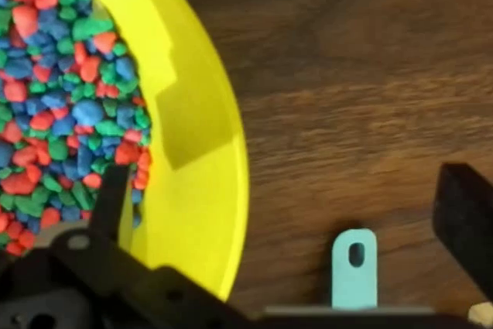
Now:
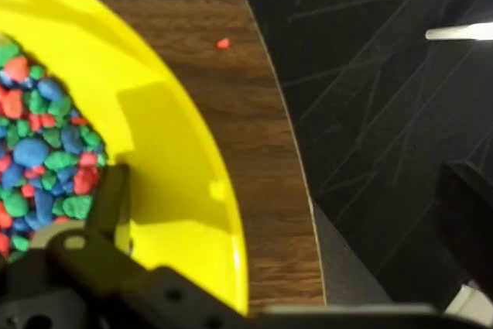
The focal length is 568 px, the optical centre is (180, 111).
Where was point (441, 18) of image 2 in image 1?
out of view
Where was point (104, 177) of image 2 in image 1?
moved
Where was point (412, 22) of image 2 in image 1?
out of view
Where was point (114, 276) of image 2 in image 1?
on the gripper
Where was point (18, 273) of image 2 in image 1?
on the gripper
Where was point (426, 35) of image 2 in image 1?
out of view
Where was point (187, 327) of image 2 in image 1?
on the gripper
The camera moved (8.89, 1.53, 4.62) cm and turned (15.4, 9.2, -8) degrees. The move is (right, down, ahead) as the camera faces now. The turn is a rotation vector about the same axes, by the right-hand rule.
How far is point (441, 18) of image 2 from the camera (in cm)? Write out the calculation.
Same point in image 1: out of view, so can't triangulate
Depth by eye: about 161.6 cm
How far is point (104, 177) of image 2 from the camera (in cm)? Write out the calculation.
Same point in image 1: it moved, so can't triangulate
Depth by eye: about 14.7 cm
